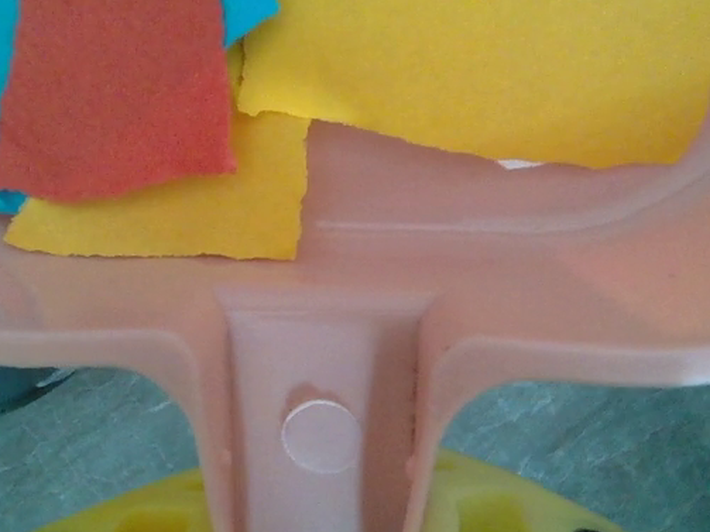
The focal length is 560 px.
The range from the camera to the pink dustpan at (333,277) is 71mm.
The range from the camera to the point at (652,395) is 414mm.
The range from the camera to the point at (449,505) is 71mm.
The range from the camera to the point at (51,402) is 334mm.
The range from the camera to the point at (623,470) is 397mm.
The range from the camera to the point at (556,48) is 76mm.
